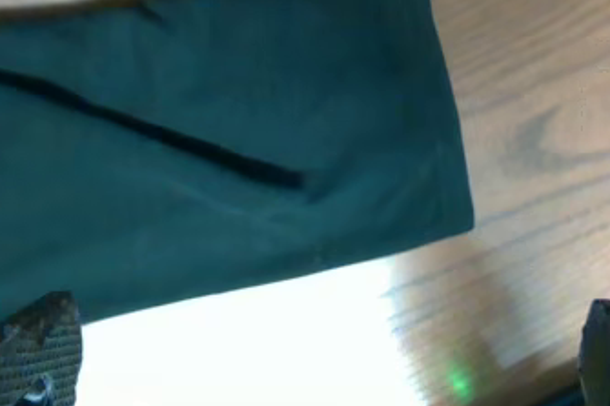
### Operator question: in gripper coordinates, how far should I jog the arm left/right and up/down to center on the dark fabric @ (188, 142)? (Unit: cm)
7.0 cm left / 5.3 cm down

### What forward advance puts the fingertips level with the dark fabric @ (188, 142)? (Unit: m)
Roughly 0.183 m

